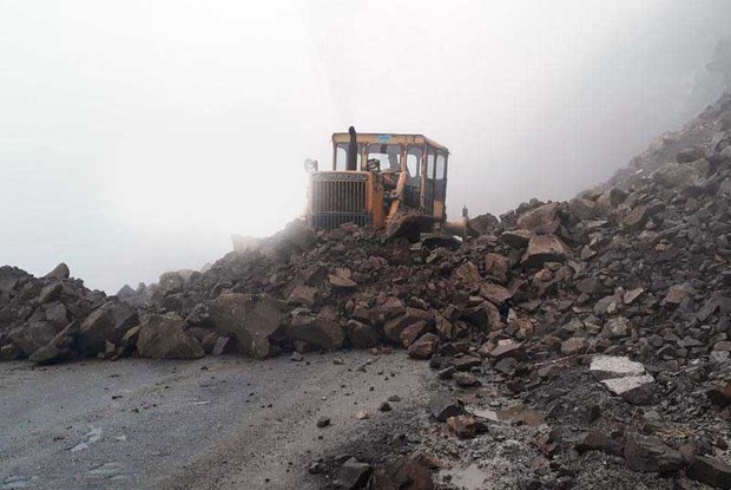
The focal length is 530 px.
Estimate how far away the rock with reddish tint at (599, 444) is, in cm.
382.2
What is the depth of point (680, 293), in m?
6.230
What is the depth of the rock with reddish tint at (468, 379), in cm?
570.7
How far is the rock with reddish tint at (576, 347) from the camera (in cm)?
593.8
